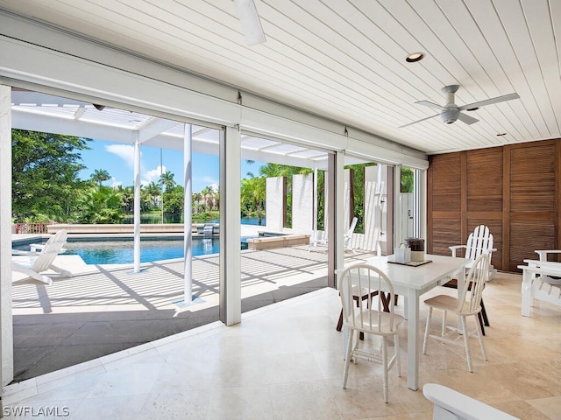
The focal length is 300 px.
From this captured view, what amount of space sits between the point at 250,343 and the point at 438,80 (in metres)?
3.17

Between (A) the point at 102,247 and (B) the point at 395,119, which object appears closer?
(B) the point at 395,119

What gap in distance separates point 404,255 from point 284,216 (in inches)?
345

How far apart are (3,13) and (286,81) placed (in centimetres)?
216

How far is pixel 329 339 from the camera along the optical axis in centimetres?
294

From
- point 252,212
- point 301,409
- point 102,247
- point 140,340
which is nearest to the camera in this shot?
point 301,409

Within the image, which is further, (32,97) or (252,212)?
(252,212)

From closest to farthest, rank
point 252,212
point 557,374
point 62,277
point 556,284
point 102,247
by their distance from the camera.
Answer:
1. point 557,374
2. point 556,284
3. point 62,277
4. point 102,247
5. point 252,212

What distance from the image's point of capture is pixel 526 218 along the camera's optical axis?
571cm

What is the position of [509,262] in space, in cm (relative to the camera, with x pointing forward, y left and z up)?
(589, -456, -104)

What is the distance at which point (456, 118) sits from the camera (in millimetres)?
3078

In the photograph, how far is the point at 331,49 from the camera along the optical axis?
93.0 inches

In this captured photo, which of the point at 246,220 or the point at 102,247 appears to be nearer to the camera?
the point at 102,247

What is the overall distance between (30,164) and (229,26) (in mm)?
12743

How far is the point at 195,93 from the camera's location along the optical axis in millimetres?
2879

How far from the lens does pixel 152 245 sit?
10383 mm

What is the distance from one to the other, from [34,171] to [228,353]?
41.3 feet

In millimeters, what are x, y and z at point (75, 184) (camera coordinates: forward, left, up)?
(12641, 8729, 1103)

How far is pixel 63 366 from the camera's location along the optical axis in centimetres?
242

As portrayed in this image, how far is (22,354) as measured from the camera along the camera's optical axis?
2.59 m

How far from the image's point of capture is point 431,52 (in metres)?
2.39

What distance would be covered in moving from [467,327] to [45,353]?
416cm

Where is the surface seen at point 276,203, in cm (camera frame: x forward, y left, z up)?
(1212, 16, 27)
